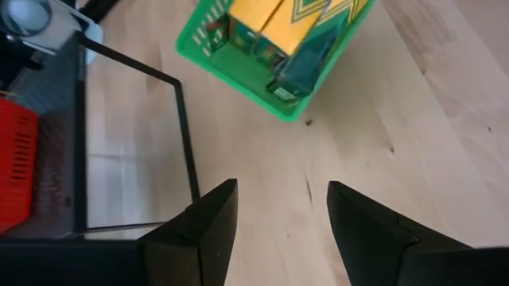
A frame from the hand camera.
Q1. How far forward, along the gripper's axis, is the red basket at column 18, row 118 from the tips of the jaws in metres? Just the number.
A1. 0.161

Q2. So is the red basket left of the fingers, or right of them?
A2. left

